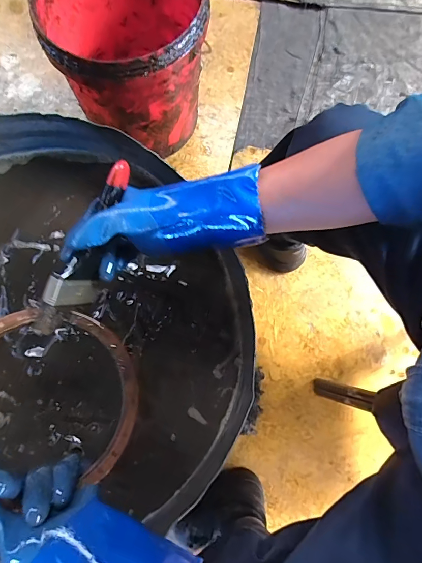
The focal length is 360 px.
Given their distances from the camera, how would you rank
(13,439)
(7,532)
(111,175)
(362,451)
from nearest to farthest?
(7,532) < (111,175) < (13,439) < (362,451)

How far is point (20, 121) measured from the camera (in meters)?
0.47

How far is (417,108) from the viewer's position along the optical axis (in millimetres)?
298

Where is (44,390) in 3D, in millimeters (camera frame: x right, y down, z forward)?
(-222, 144, 471)

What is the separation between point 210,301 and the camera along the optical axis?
0.50 m

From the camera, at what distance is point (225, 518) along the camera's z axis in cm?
61.5

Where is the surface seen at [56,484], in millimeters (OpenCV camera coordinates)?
(-143, 187, 331)

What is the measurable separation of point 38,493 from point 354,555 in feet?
0.99

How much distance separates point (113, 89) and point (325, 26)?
0.62 m

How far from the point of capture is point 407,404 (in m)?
0.38

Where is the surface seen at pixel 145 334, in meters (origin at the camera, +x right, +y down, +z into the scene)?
(-0.090, 0.071, 0.489)

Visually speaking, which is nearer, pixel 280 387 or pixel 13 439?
pixel 13 439

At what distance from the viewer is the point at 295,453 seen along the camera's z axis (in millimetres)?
771

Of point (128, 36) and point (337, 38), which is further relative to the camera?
point (337, 38)

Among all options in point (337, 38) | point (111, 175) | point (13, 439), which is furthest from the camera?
point (337, 38)

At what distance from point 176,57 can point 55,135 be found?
0.24m

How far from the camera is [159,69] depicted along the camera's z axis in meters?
0.58

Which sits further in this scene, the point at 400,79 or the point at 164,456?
the point at 400,79

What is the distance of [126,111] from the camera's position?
2.168ft

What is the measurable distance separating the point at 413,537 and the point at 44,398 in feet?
1.45

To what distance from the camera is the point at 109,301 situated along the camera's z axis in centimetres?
49.7

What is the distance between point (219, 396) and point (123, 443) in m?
0.15

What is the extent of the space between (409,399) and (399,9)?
96.6cm
